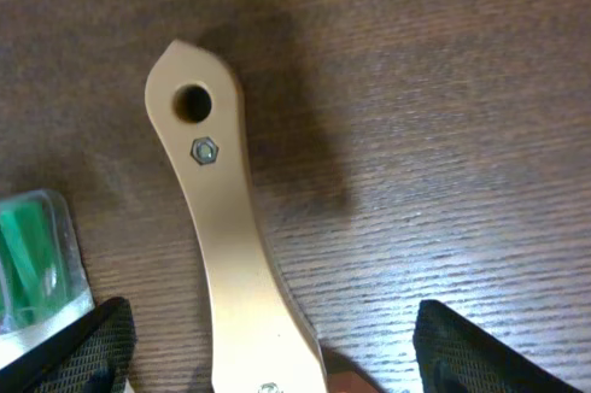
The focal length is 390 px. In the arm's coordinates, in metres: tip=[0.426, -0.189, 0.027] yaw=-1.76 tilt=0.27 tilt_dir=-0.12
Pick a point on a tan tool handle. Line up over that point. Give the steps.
Tan tool handle: at (267, 358)
Going straight down, the gripper lands at: (271, 288)
Offset right in the image ≈ -0.001 m
Offset up in the image ≈ -0.022 m
Image right, in the arm's axes = (cos(yaw), sin(yaw)) = (cos(-1.76), sin(-1.76)) = (-0.188, -0.982)
Image up, in the arm's axes = (-sin(yaw), cos(yaw)) = (0.982, -0.188)
Move = offset right × image right + offset up × image up = -0.001 × (-0.188, -0.982) + (-0.022) × (0.982, -0.188) = (-0.021, 0.005) m
Target = tip + move = (0.426, -0.189) + (-0.021, 0.005) = (0.405, -0.184) m
Length of the move = √((-0.021)² + 0.005²) = 0.022 m
Already lined up (within 0.02 m)? 0.022 ≥ 0.02, so no
